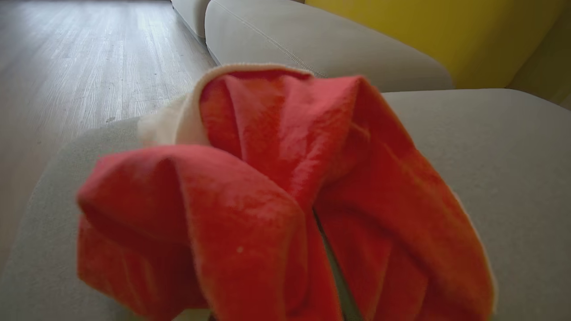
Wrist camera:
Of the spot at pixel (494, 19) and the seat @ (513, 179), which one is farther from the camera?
the spot at pixel (494, 19)
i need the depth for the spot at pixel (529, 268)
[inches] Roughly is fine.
about 6 inches
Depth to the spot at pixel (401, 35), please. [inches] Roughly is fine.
about 31 inches
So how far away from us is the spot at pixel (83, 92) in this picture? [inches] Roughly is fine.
about 35 inches
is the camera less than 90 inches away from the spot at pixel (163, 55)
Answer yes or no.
yes
